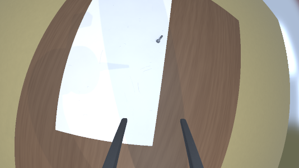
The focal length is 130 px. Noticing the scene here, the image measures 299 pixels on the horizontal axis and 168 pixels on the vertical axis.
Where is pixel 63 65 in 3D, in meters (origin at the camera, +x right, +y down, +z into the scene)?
(-0.198, -0.043, 0.248)

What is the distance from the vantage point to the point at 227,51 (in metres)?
0.374

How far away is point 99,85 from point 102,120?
0.075 metres

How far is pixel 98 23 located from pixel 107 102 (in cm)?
19.5

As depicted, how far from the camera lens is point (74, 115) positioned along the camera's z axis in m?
0.240

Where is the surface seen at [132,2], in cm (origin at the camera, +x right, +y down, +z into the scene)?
(-5.0, -22.9, 31.2)

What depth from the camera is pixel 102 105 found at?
0.259m

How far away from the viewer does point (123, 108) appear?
0.269m

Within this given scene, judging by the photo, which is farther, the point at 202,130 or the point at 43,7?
the point at 43,7

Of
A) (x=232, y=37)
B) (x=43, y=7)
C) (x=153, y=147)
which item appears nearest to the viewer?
(x=153, y=147)

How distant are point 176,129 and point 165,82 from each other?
115 millimetres

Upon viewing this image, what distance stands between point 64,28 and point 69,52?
75 mm

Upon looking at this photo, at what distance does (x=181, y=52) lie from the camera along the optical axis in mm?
325

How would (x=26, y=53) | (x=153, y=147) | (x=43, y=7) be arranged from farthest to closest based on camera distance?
(x=43, y=7) → (x=26, y=53) → (x=153, y=147)

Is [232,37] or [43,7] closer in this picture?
[232,37]

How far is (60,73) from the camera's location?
0.802 feet

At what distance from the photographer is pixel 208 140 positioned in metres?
0.309

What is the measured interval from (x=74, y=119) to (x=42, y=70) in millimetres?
142

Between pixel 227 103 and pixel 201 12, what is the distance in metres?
0.313

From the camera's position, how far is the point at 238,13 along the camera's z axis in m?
1.862

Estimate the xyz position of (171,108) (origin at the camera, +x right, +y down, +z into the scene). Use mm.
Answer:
(52, 57, 296)

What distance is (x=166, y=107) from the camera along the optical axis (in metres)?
0.293
